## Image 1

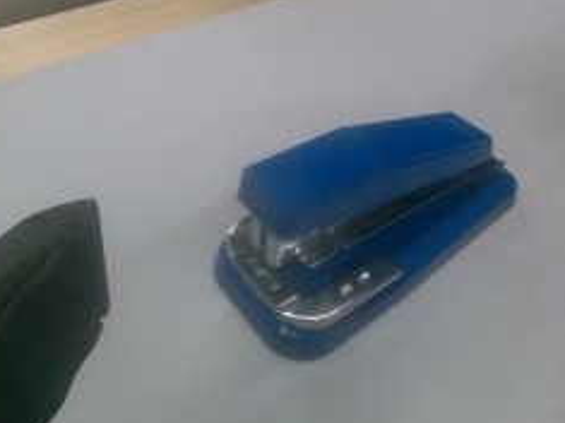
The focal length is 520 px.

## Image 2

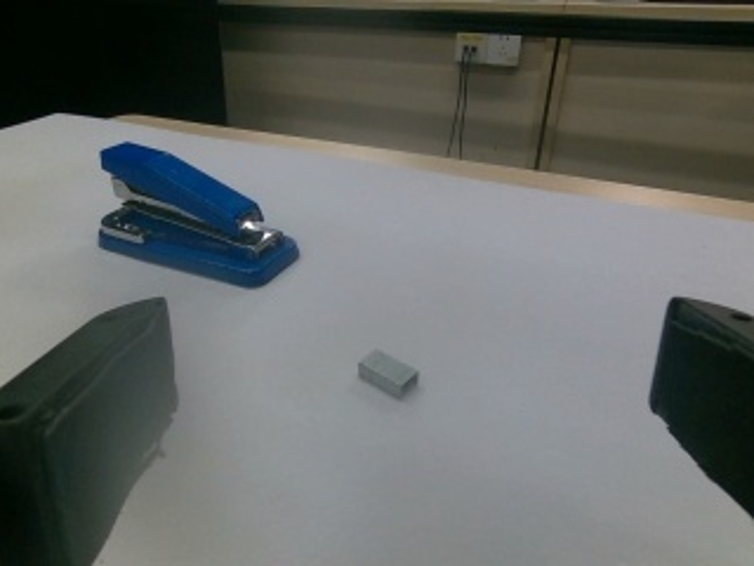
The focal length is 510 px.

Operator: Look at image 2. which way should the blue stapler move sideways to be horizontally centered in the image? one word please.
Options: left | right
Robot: right
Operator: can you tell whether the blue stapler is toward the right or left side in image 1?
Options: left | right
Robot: right
